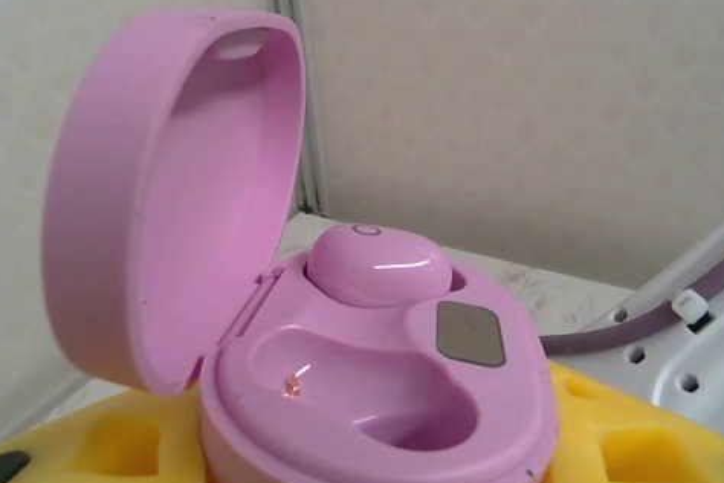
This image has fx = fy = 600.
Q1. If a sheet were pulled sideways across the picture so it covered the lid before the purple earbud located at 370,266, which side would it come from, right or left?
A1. Left.

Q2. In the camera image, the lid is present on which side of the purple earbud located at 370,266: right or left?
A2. Left.

